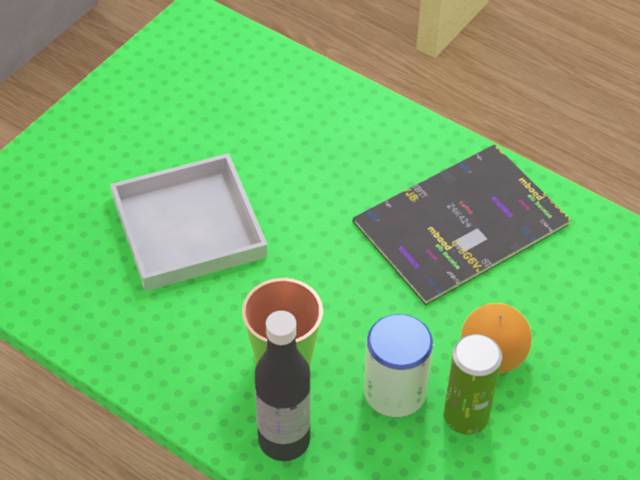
1. In this photo, does the point at (157, 192) lie less than 4.1 m from the point the shot was taken from?
Yep.
2. For my depth test, please say which of the bottle located at (282, 392) and the point at (178, 219) is the farther object.
The point at (178, 219).
3. Measure how far the bottle located at (282, 392) and the point at (392, 383) are from each other.
About 0.15 m, straight-line.
4. For this image, is the book located at (460, 223) less than 1 m away from the camera?
Nope.
5. Which one is deeper in the image, the point at (392, 383) or the point at (554, 223)?
Farther: the point at (554, 223)
6. Could you estimate how far the can located at (472, 384) is from the camera?
Estimated at 1.45 m.
7. Guess how far the point at (379, 332) is from the lens.
1.49 m or so.
8. From the camera's point of view, is the point at (477, 466) more than 0.91 m away?
Yep.
